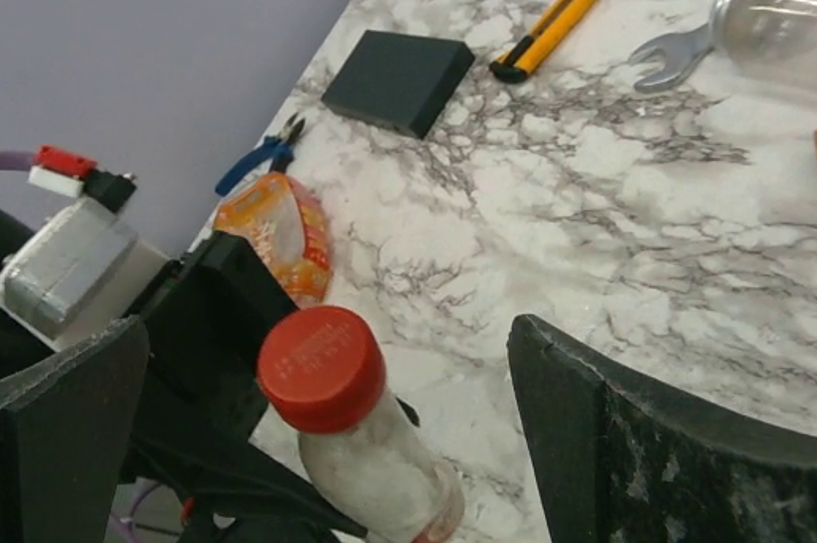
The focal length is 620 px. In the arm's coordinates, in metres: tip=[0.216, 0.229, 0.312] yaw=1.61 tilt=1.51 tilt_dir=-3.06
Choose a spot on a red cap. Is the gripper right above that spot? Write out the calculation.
Red cap: pixel (321, 371)
Going straight down, the gripper lands at: (667, 532)
Gap right in the picture ≈ -0.030 m
Gap up in the picture ≈ 0.010 m
Picture right, in the arm's axes = (cos(yaw), sin(yaw)) = (cos(1.61), sin(1.61)) = (-0.039, 0.999)
Picture up, in the arm's axes = (-sin(yaw), cos(yaw)) = (-0.999, -0.039)
Move = gap right * picture right + gap up * picture up = -0.030 * (-0.039, 0.999) + 0.010 * (-0.999, -0.039) = (-0.009, -0.030) m
New position = tip + move = (0.216, 0.229) + (-0.009, -0.030) = (0.207, 0.199) m
Length of the move = sqrt((-0.009)^2 + (-0.030)^2) = 0.031 m
Lined up (within 0.02 m)? 0.031 >= 0.02, so no
